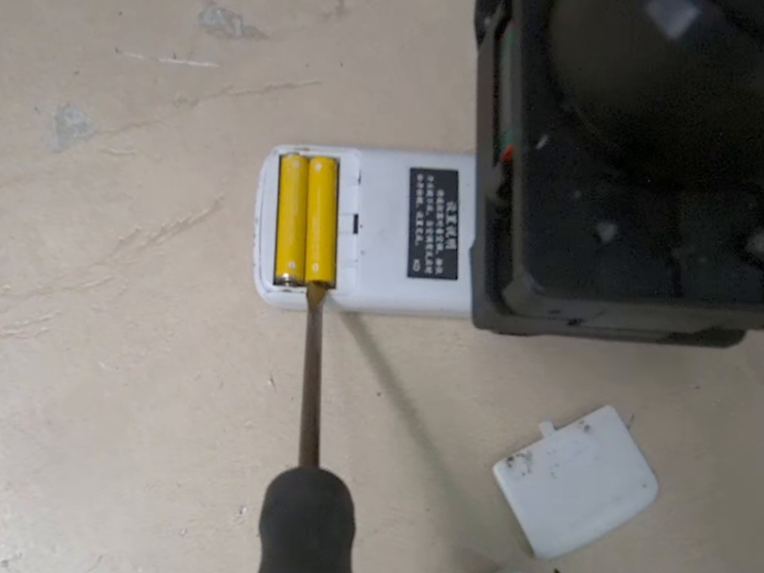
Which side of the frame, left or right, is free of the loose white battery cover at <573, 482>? Left.
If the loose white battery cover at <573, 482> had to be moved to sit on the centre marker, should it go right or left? Left.
